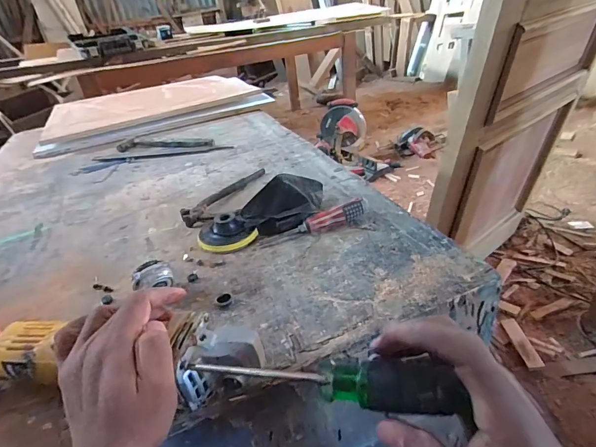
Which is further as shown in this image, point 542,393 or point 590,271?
point 590,271

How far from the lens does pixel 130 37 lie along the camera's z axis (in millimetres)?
2394

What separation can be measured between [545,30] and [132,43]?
2262mm

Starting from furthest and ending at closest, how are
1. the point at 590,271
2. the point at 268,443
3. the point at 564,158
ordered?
1. the point at 564,158
2. the point at 590,271
3. the point at 268,443

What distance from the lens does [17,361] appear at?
13.95 inches

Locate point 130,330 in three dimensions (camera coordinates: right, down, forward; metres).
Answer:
(-0.134, 0.086, 0.307)

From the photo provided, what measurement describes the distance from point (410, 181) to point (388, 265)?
203.7cm

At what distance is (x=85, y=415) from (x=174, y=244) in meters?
0.327

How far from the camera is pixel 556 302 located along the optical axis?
50.40 inches

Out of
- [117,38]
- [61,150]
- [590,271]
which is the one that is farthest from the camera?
[117,38]

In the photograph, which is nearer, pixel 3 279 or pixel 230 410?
pixel 230 410

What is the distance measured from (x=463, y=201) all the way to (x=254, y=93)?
80.5 cm

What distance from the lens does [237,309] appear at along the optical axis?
44.5 centimetres

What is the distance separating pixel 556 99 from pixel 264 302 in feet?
4.082

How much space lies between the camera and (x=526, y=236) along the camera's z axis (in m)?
1.698

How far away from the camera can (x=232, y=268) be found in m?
0.518

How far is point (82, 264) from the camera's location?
1.887 feet

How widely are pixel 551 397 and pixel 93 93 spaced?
2.511 meters

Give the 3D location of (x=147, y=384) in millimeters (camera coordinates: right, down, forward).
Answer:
(-111, 119, 282)

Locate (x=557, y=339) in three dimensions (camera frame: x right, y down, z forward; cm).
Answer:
(84.1, 37.5, 117.2)

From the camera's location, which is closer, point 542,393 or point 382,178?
point 542,393

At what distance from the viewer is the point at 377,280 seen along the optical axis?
17.80 inches

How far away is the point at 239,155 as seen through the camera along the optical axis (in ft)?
2.954
